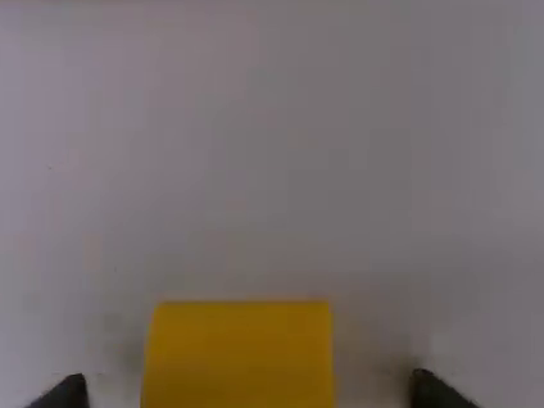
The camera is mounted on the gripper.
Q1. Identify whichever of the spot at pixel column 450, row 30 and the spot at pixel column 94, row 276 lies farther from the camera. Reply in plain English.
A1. The spot at pixel column 94, row 276 is farther.

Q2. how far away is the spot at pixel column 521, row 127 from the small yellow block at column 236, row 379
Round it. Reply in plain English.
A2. About 6 cm apart.

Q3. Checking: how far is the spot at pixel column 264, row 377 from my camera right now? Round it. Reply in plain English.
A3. It's 8 cm away.

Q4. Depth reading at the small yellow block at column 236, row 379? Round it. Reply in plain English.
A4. Depth: 8 cm.

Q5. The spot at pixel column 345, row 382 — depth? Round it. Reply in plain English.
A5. I'd say 10 cm.

